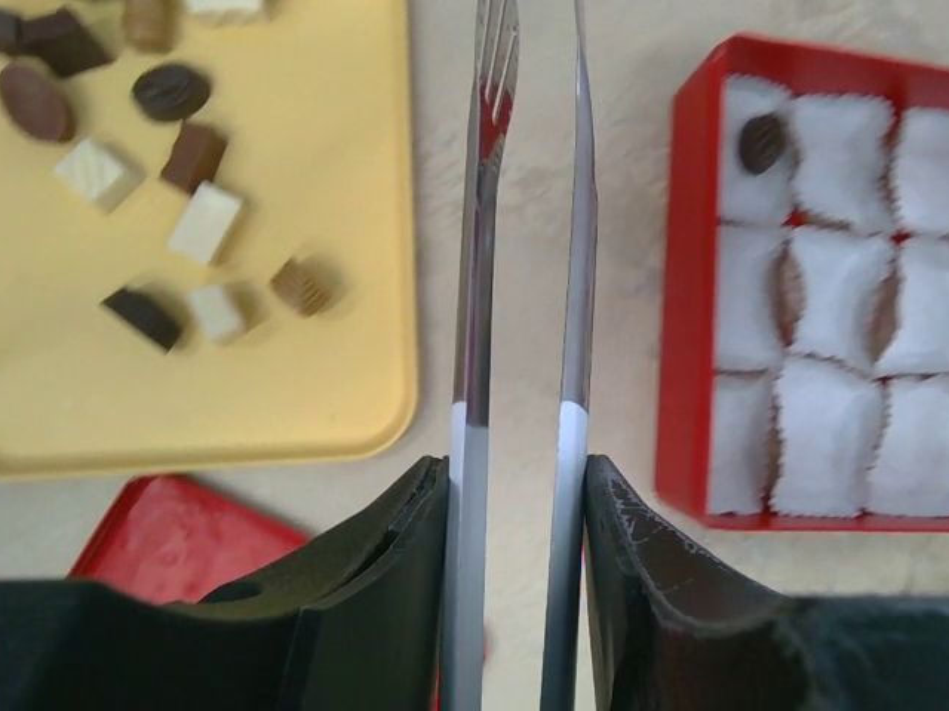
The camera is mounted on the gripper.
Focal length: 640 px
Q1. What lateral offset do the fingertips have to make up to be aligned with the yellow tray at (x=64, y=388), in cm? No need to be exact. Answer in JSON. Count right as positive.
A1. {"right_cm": -23}

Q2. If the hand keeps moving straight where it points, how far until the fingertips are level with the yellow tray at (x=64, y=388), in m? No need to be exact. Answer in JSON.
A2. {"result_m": 0.12}

